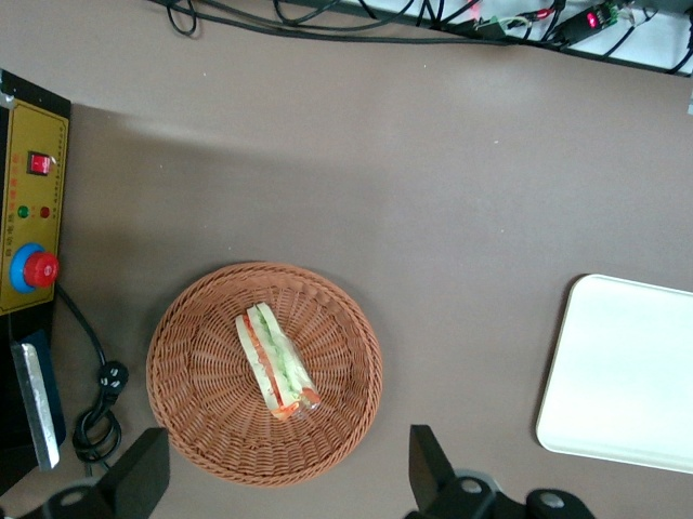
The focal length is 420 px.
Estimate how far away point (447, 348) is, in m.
0.598
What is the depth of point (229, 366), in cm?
57.0
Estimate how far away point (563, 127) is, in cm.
57.7
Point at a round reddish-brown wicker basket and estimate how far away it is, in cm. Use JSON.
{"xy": [206, 399], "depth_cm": 57.0}
